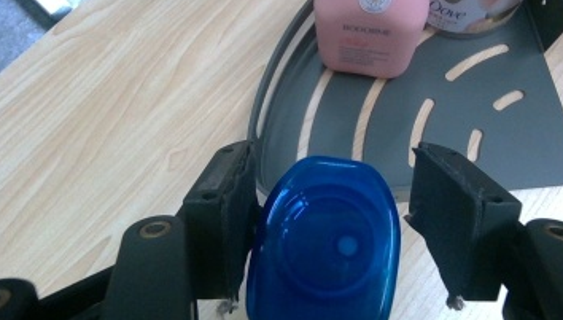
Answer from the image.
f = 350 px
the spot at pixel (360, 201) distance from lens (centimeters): 6.6
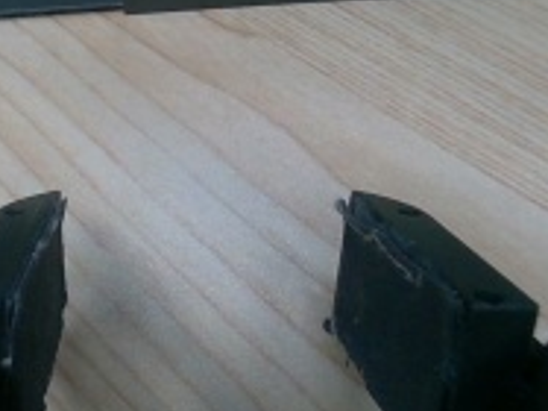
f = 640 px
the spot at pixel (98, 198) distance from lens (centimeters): 12.0
